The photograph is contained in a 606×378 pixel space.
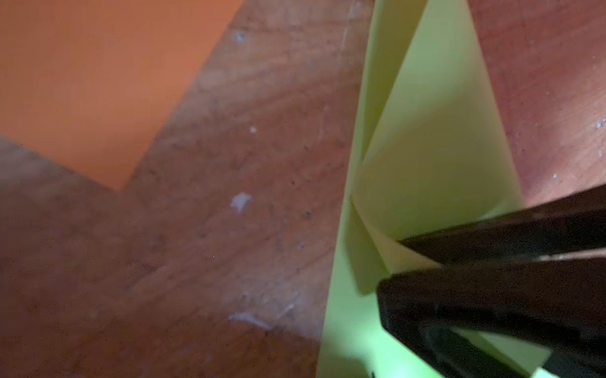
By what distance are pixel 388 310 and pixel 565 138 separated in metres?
0.124

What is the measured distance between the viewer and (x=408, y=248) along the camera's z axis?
0.094 m

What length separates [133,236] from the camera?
0.072 metres

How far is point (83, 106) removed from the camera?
0.070 m

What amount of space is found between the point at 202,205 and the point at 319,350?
4.6cm

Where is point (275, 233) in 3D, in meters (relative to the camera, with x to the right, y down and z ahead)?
(-0.006, 0.010, 0.082)

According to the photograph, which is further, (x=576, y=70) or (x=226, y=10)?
(x=576, y=70)

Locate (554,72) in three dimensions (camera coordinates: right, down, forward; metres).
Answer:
(0.112, -0.049, 0.131)

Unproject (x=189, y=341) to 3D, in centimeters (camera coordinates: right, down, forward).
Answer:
(-2.3, 3.1, 7.5)

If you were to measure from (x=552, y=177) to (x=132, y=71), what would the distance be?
0.511 feet

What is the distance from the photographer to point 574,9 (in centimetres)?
13.8

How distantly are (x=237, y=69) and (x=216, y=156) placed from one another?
0.062 feet

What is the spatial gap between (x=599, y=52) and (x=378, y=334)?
17.9cm

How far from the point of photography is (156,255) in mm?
73

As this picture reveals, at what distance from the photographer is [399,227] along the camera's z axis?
0.095 m

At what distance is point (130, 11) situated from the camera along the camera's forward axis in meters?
0.073

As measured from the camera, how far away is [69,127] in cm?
6.9

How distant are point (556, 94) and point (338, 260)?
0.416ft

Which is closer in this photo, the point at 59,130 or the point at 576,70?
the point at 59,130

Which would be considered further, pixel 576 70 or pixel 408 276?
pixel 576 70

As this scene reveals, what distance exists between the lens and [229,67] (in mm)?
80
